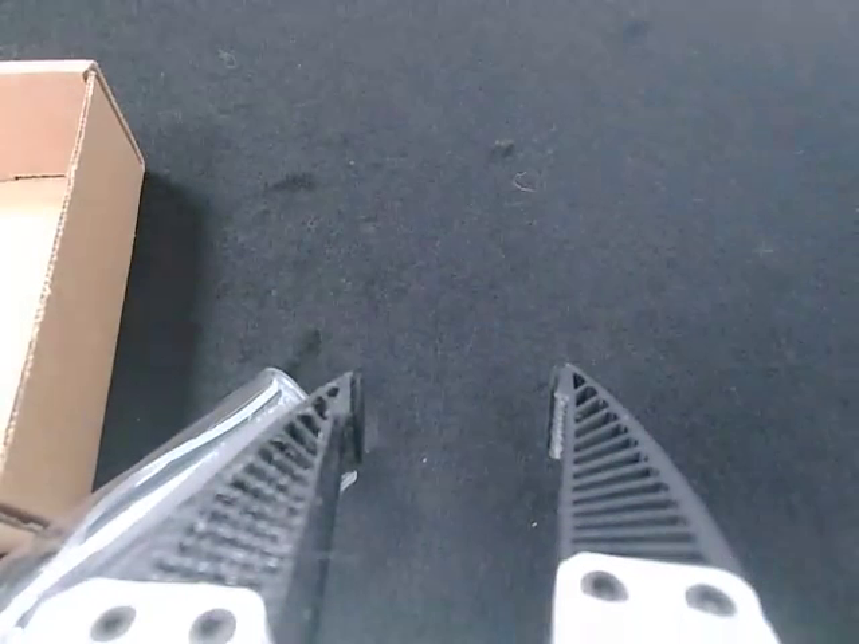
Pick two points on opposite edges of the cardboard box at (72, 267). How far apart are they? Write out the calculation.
Actual size ≈ 14.4 cm
Opposite edges: (72, 61), (72, 505)
Apparent size = 505 - 61 = 444 px
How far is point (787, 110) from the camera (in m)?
0.27
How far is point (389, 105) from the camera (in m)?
0.27
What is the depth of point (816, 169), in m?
0.25
